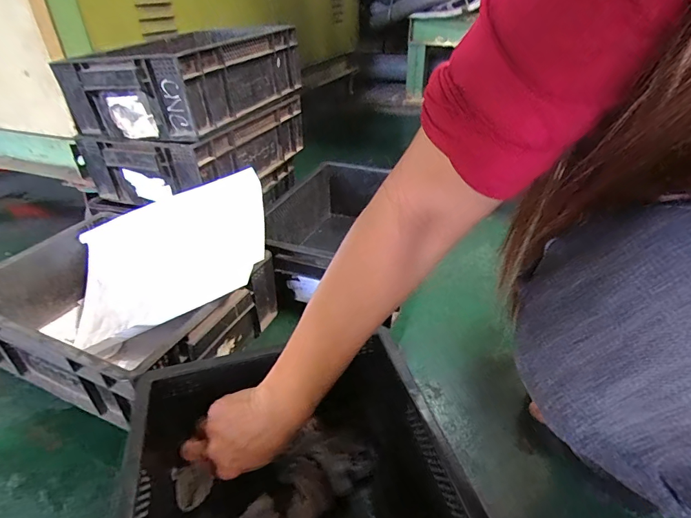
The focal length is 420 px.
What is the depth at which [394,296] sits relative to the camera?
1.060ft

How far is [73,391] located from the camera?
501mm

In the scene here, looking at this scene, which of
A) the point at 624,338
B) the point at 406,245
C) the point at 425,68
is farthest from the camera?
the point at 425,68

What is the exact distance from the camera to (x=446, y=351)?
602 millimetres

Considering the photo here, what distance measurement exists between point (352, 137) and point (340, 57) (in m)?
0.296

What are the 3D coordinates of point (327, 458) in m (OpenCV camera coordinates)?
(-0.017, 0.194, 0.406)

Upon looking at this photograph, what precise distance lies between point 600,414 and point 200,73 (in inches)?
23.67

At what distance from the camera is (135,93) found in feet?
1.916

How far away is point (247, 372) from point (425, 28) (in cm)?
159.9

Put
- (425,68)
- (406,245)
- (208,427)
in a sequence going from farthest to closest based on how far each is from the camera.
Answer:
(425,68) → (208,427) → (406,245)

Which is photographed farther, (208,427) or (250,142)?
(250,142)

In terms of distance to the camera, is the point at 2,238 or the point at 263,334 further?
the point at 2,238

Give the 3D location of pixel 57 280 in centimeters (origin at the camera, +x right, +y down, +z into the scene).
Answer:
(-43.4, 3.3, 62.7)

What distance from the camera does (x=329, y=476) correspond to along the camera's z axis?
1.298 ft

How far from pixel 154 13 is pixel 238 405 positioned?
2.520 feet

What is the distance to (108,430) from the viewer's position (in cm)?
47.6

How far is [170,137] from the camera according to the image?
614 millimetres

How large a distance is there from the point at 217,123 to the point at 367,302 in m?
0.435

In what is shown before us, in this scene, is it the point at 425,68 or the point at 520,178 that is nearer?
the point at 520,178

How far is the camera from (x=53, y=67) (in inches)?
24.19

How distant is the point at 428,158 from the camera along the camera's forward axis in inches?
10.53

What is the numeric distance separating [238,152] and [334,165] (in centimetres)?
21.0

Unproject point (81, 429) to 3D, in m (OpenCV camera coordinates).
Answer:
(-0.303, 0.196, 0.478)
